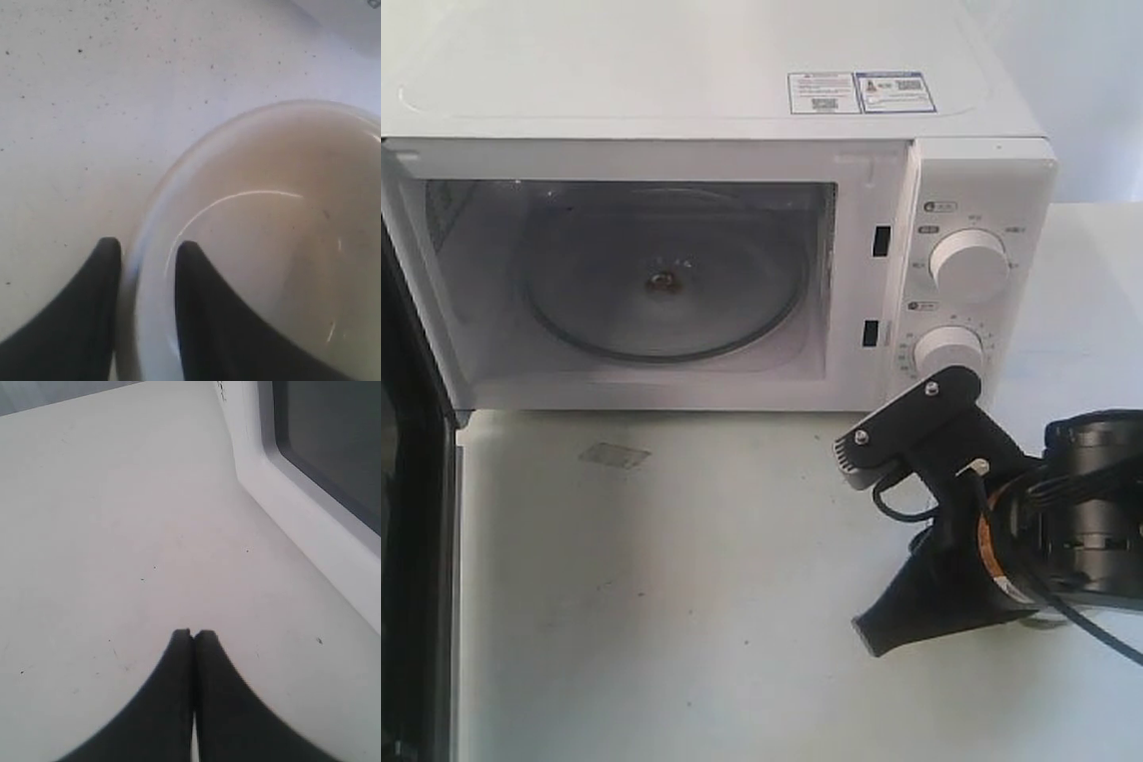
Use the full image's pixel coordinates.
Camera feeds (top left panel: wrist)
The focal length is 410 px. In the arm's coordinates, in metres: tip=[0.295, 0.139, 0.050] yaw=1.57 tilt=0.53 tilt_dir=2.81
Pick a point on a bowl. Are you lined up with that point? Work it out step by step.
Bowl: at (290, 245)
Spot straight below the gripper: (132, 273)
Offset right in the picture ≈ 0.061 m
Offset up in the picture ≈ 0.012 m
Picture right, in the arm's axes = (cos(yaw), sin(yaw)) = (cos(1.57), sin(1.57)) = (0.001, 1.000)
Picture up, in the arm's axes = (-sin(yaw), cos(yaw)) = (-1.000, 0.001)
Move = offset right * picture right + offset up * picture up = 0.061 * (0.001, 1.000) + 0.012 * (-1.000, 0.001) = (-0.012, 0.061) m
New position = tip + move = (0.295, 0.139) + (-0.012, 0.061) = (0.283, 0.200) m
Distance to move = sqrt((-0.012)^2 + 0.061^2) = 0.062 m
Lined up (within 0.02 m)? 0.062 >= 0.02, so no
